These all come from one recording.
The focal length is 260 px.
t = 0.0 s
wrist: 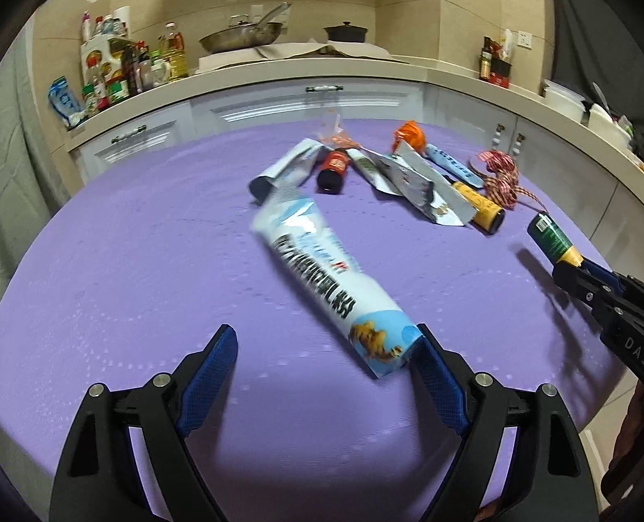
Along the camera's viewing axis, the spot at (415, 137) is 254 mm out.
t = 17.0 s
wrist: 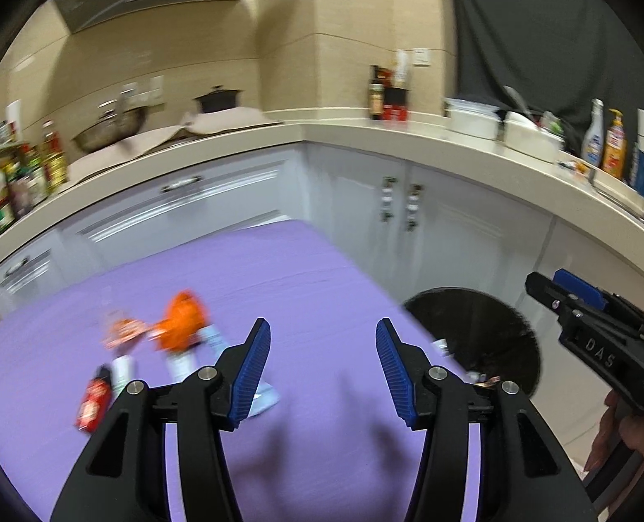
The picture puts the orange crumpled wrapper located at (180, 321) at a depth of 184 mm.
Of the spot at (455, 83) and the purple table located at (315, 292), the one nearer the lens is the purple table located at (315, 292).
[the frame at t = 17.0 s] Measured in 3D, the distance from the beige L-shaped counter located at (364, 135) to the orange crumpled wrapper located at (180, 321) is 568 mm.
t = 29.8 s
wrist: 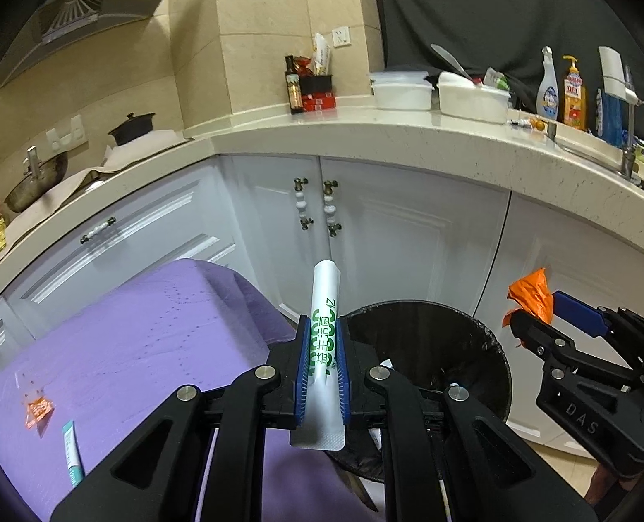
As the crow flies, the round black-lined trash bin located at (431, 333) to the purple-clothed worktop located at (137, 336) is 404 mm.
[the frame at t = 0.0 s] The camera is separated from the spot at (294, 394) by 103 mm.
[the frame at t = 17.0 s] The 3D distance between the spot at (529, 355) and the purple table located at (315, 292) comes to 385 mm.
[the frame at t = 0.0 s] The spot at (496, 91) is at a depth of 472 mm.
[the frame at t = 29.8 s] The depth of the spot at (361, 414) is 61 mm.
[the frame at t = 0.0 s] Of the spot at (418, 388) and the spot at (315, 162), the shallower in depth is the spot at (418, 388).
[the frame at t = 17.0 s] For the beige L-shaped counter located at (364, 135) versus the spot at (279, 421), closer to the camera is the spot at (279, 421).
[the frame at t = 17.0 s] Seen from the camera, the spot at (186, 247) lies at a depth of 352 mm.
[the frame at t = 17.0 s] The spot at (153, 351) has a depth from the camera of 195 mm.
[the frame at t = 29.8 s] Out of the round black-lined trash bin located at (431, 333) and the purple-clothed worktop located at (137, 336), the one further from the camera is the round black-lined trash bin.
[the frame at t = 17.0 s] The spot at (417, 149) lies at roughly 469 mm from the camera.
